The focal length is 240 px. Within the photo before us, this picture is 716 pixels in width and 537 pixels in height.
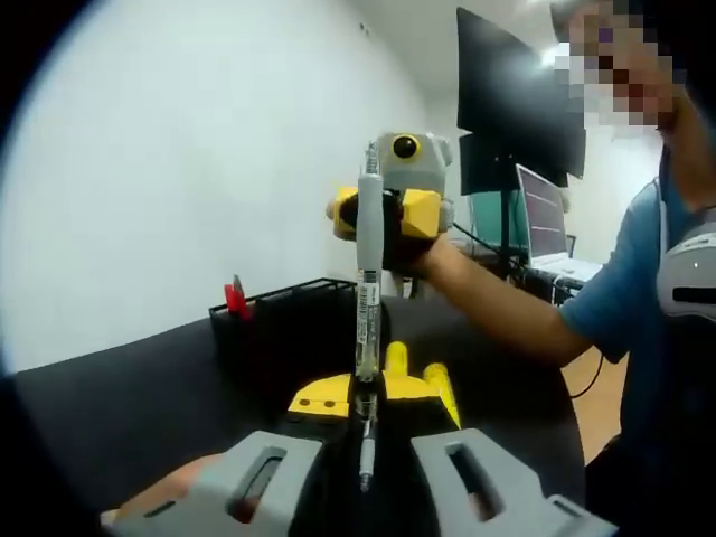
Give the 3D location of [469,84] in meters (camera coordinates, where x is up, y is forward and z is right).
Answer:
(0.407, 0.364, 0.235)

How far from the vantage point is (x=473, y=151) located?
104.8cm

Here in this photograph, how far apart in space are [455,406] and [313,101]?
964mm

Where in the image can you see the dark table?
[123, 392]

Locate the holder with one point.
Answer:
(280, 324)

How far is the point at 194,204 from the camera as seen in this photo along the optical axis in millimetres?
432

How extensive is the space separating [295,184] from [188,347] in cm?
57.1

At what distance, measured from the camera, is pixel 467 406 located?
8.26 inches

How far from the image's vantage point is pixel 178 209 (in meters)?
0.40

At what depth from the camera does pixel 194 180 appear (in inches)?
16.54

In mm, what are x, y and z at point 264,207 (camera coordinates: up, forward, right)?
(174, 616, -279)

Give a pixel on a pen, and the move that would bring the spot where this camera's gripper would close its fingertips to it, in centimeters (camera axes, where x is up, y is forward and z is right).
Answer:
[366,280], offset (4.6, -2.3, 0.4)

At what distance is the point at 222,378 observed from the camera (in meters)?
0.26

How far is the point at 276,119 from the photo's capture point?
59.5 cm

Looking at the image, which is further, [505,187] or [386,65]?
[386,65]

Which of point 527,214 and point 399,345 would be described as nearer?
point 399,345

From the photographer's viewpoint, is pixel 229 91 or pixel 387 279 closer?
pixel 229 91

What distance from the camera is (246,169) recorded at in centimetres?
54.4

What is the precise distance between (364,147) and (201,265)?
0.88 meters

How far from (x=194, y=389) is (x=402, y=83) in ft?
6.50
